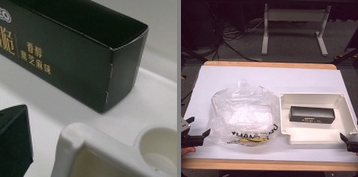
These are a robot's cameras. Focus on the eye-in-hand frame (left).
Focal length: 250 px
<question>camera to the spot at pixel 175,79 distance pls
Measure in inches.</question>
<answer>9 in</answer>
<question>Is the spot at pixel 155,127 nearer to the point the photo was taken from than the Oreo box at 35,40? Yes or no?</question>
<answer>Yes</answer>
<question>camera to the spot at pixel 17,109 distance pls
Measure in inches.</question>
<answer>3 in</answer>
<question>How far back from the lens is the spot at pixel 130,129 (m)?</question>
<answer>0.17 m</answer>
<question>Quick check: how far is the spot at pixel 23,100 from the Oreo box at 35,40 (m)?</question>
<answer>0.04 m</answer>
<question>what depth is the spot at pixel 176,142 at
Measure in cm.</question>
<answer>7 cm</answer>
